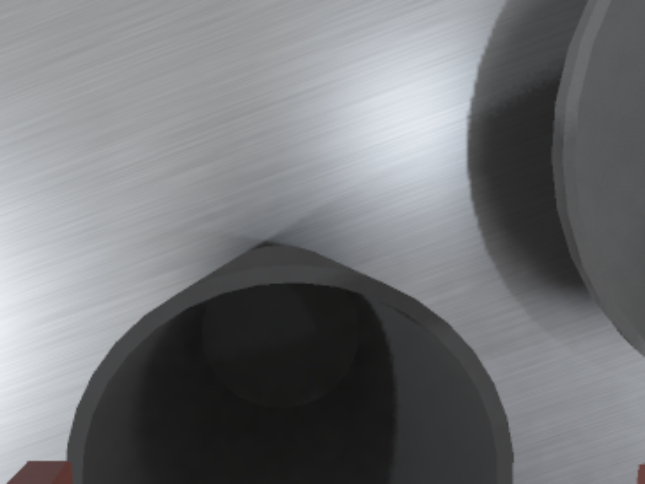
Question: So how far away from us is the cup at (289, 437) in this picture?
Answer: Roughly 187mm

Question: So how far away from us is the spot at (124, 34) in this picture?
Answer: Roughly 185mm

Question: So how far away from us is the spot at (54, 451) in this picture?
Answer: Roughly 203mm

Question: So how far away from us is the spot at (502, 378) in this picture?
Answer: Roughly 212mm

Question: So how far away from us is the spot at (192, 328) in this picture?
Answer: Roughly 181mm

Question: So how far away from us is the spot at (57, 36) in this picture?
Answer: Roughly 183mm

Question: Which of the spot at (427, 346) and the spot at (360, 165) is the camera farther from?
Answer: The spot at (360, 165)

